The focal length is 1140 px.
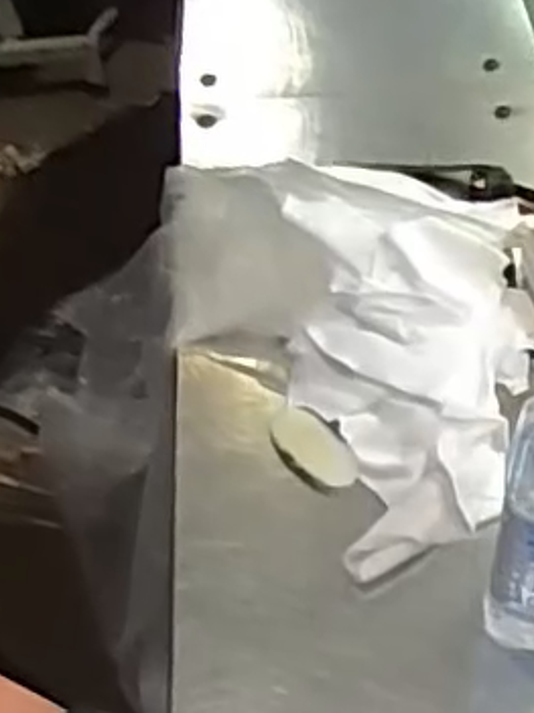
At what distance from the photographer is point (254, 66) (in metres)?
0.93

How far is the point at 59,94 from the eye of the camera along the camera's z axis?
2071mm

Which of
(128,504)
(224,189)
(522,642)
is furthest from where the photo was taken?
(128,504)

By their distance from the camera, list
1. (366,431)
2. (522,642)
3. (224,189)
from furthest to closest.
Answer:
(224,189) > (366,431) > (522,642)

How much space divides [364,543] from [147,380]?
274mm

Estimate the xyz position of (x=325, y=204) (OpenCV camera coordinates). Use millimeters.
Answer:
(33, -82, 649)

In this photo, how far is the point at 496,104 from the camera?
82.3 cm

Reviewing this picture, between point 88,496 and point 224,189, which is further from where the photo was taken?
point 88,496

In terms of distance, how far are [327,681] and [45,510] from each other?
38.0 cm

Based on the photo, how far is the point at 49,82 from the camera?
2.07 meters

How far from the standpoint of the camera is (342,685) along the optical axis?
1.653 feet

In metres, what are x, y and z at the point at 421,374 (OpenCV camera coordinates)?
(0.083, 0.010, 0.611)

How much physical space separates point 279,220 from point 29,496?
0.986ft

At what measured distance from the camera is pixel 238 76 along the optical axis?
0.94 metres

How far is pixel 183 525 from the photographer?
58.1 cm

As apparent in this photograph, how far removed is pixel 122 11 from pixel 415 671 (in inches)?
70.76

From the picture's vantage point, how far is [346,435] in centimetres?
61.1

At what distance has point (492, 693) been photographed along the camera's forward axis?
1.624 feet

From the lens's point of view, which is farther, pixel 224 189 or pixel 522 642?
pixel 224 189

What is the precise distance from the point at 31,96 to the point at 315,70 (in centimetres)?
125.1

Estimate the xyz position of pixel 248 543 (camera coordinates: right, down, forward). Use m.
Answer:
(-0.009, 0.093, 0.568)

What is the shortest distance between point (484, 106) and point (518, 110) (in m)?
0.03
